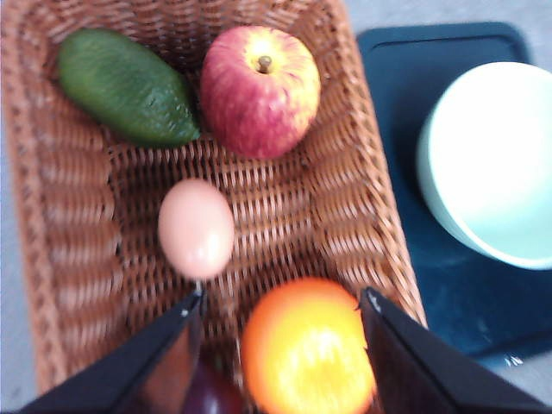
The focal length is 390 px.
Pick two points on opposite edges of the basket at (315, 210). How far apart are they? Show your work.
Real size ≈ 19.6 cm
Edge pixels: (17, 205), (384, 158)
Size in pixels = √((384 - 17)² + (205 - 158)²) = 370 px
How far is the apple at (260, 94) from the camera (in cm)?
22.2
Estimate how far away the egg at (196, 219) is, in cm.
22.6
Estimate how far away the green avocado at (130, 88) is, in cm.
21.5
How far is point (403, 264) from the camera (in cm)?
22.8
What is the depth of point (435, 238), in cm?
30.6
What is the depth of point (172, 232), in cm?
22.1
